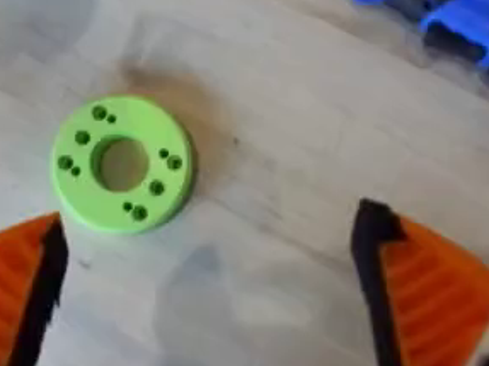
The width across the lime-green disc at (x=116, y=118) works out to 9.3 cm.
